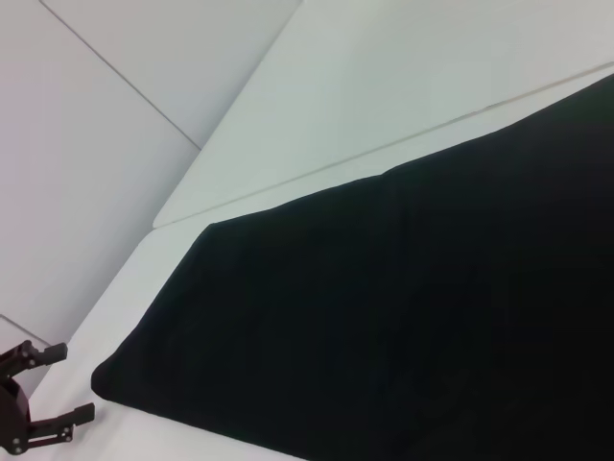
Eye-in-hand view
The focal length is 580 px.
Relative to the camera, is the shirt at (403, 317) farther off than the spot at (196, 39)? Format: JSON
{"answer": false}
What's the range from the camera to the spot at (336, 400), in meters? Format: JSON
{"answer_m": 0.347}
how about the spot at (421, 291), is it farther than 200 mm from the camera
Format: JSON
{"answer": true}
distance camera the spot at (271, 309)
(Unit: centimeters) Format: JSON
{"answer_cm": 46.9}
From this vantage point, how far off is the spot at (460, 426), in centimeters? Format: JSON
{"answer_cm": 27.5}
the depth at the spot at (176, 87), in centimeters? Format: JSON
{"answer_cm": 100.2}
